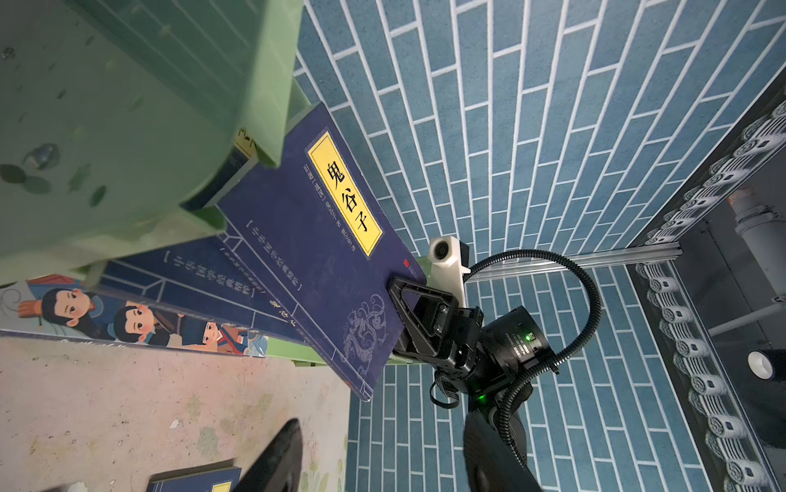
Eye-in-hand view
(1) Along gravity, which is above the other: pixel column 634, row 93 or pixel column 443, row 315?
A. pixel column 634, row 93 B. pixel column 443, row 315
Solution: A
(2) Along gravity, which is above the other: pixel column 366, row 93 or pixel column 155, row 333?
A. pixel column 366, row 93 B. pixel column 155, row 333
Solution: A
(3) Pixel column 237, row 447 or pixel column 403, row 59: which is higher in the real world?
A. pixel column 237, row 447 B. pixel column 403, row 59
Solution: B
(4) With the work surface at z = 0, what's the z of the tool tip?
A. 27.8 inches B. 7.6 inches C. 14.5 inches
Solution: C
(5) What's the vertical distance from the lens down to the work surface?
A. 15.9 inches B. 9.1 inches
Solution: A
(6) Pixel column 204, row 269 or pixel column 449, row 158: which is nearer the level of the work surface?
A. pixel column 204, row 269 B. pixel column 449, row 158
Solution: A
